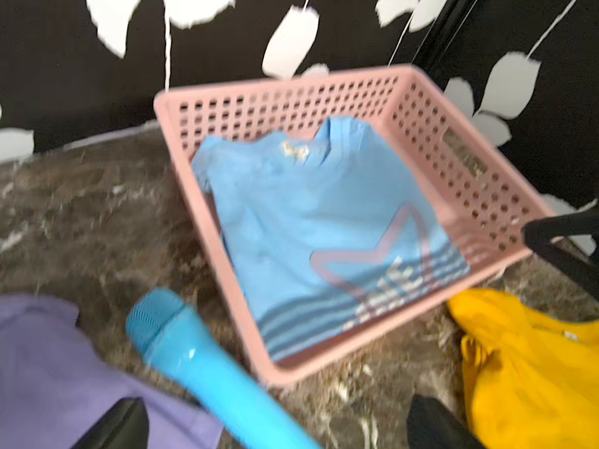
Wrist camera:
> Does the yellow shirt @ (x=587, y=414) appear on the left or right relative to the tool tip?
Right
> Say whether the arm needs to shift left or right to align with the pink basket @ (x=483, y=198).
Right
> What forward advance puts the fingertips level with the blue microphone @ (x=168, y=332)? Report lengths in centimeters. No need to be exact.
12 cm
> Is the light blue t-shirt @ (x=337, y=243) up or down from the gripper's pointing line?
Down
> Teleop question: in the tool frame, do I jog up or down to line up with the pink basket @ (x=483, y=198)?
Down
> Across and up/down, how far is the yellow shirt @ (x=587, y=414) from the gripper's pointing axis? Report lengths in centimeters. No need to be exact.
Right: 28 cm, then down: 20 cm
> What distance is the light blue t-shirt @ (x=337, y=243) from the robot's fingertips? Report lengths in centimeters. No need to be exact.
25 cm
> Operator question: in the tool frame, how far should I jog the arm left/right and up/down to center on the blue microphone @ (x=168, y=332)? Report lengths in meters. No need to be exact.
Left: 0.08 m, then down: 0.09 m
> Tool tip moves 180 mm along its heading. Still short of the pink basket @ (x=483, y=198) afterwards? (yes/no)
Yes
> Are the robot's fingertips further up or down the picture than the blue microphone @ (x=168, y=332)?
Down
